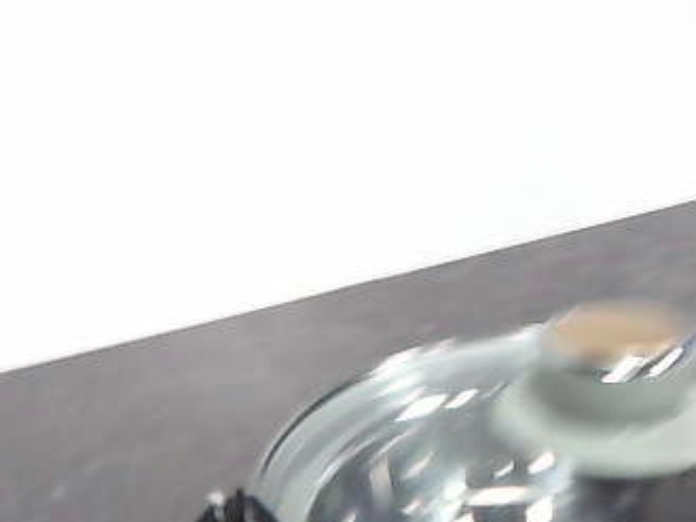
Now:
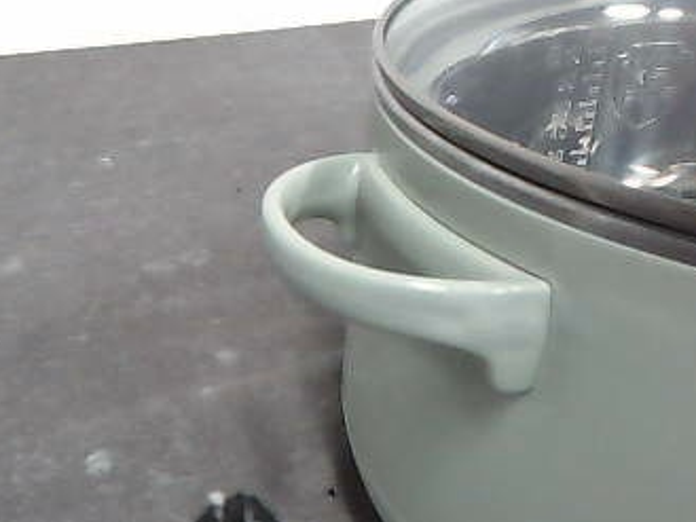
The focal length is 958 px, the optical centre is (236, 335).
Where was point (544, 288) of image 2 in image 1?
out of view
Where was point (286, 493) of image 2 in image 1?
out of view
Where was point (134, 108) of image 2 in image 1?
[72, 430]
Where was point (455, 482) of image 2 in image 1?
out of view
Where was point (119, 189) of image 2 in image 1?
out of view
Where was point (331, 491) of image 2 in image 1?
out of view
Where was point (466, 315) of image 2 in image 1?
out of view
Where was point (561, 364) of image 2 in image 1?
out of view
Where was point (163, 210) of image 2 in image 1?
out of view
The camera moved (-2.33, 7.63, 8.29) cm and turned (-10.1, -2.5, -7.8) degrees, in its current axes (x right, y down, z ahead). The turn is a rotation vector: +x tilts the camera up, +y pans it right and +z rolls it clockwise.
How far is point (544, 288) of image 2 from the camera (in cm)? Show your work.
In image 1: out of view, so can't triangulate
Depth by eye ≈ 17.4 cm
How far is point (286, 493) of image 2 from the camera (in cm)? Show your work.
In image 1: out of view, so can't triangulate
Depth by eye ≈ 30.9 cm
